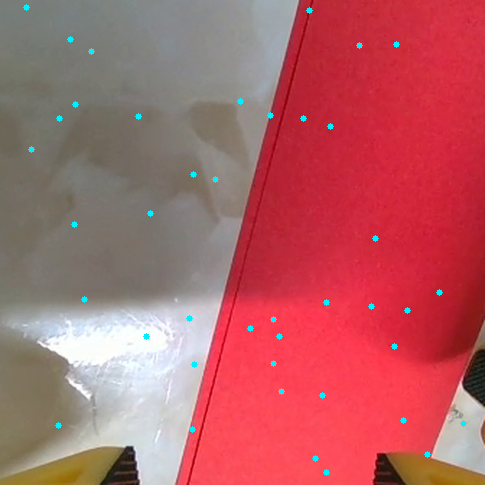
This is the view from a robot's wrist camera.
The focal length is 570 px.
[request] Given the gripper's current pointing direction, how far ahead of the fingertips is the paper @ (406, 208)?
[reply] 57 mm from the fingertips.
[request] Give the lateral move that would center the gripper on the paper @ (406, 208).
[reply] Should be 35 mm right.
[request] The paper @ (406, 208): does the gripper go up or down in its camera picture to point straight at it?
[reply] Move up in the image.
